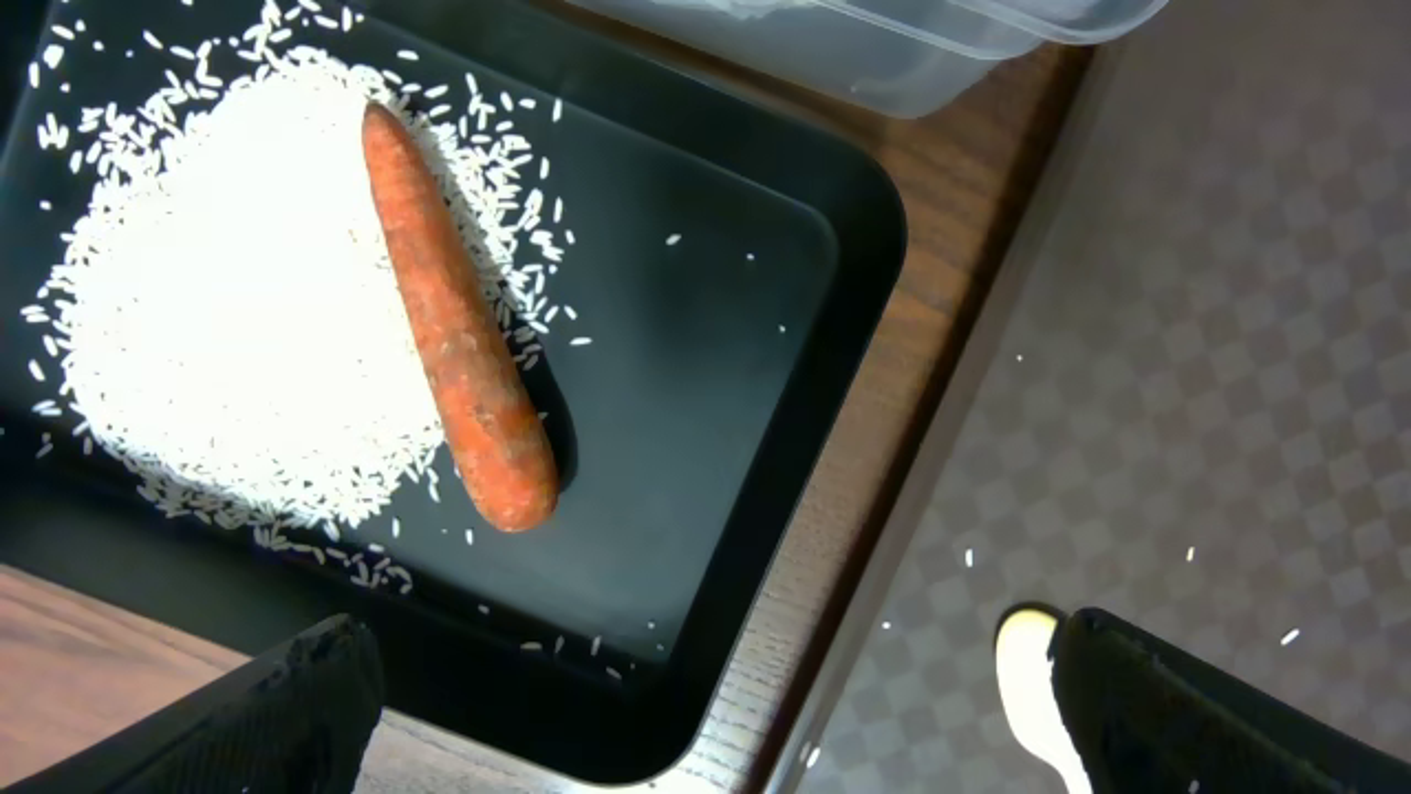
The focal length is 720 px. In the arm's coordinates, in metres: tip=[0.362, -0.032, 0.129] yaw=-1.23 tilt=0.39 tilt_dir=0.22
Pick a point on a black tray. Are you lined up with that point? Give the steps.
Black tray: pixel (693, 404)
Going straight down, the gripper lands at: (687, 476)
Gap right in the image ~ 0.002 m
Gap up in the image ~ 0.023 m
Image right, in the arm's axes = (cos(yaw), sin(yaw)) = (cos(-1.23), sin(-1.23)) = (0.334, -0.942)
Image up, in the arm's axes = (-sin(yaw), cos(yaw)) = (0.942, 0.334)
Move = gap right * image right + gap up * image up = 0.002 * (0.334, -0.942) + 0.023 * (0.942, 0.334) = (0.022, 0.006) m
New position = tip + move = (0.362, -0.032) + (0.022, 0.006) = (0.384, -0.026) m
Distance to move = sqrt(0.022**2 + 0.006**2) = 0.023 m
Lined up (within 0.02 m)? 0.023 >= 0.02, so no
